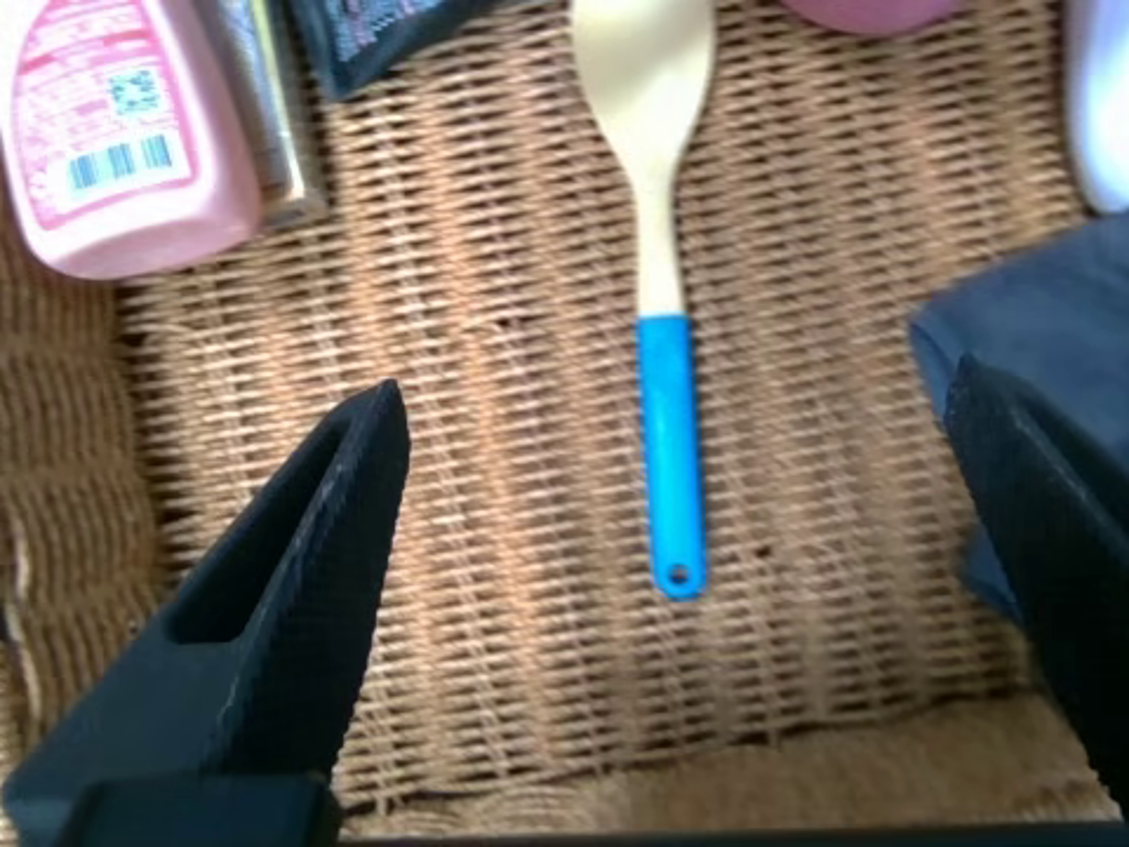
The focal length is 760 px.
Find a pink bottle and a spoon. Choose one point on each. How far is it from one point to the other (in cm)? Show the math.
Pink bottle: pixel (114, 130), depth ≈ 17.4 cm
Spoon: pixel (664, 354), depth ≈ 21.2 cm
Gap across the image ≈ 13.8 cm
Depth gap = 21.2 − 17.4 = 3.8 cm
Distance = √(gap across the image² + depth gap²) = √(13.8² + 3.8²) = 14.3 cm
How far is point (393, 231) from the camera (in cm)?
22.7
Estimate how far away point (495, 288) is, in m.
0.226
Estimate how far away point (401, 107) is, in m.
0.227
